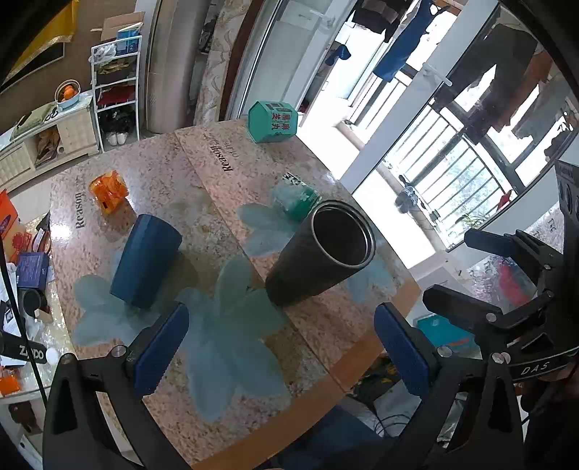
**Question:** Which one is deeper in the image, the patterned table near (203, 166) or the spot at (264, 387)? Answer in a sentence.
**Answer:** Of the pair the spot at (264, 387) and the patterned table near (203, 166), the one farther out is the patterned table near (203, 166).

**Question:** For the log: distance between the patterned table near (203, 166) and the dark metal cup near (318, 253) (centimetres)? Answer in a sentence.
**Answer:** The real-world distance between the patterned table near (203, 166) and the dark metal cup near (318, 253) is approximately 33.7 centimetres.

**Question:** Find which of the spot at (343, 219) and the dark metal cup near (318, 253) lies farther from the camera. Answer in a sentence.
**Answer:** Of the pair the spot at (343, 219) and the dark metal cup near (318, 253), the one farther out is the spot at (343, 219).

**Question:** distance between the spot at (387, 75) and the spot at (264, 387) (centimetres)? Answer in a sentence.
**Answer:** The Euclidean distance from the spot at (387, 75) to the spot at (264, 387) measures 156.7 centimetres.

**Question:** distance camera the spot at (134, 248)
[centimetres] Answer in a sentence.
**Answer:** The image puts the spot at (134, 248) at a depth of 23.2 centimetres.

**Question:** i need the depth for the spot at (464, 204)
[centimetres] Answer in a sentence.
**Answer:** Judging by eye, the spot at (464, 204) is 168.7 centimetres from the camera.

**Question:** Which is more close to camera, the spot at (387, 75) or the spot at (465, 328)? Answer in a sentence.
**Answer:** Weighing the spot at (387, 75) against the spot at (465, 328) for camera distance, the nearer is the spot at (465, 328).

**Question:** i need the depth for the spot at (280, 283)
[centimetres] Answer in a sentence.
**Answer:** Seen from the camera, the spot at (280, 283) lies at a depth of 28.1 centimetres.

